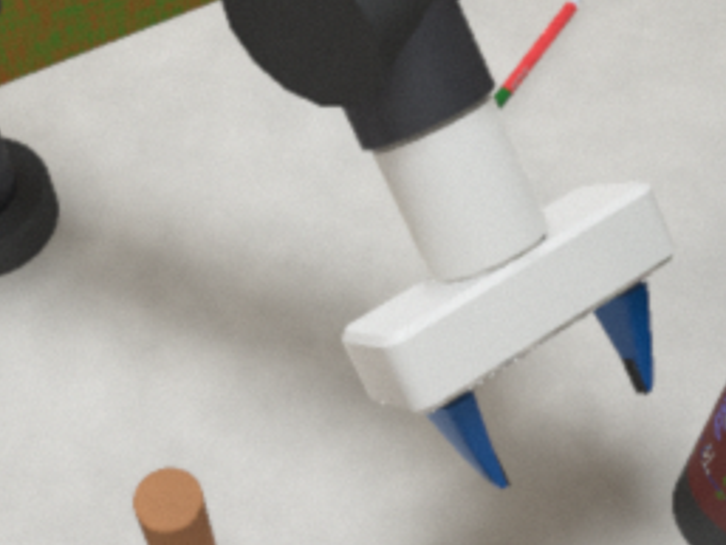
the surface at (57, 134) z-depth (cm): 85.7
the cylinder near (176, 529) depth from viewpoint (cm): 58.2
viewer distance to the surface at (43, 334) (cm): 75.5
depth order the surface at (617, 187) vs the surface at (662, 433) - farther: surface at (662, 433)
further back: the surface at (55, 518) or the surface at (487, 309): surface at (55, 518)
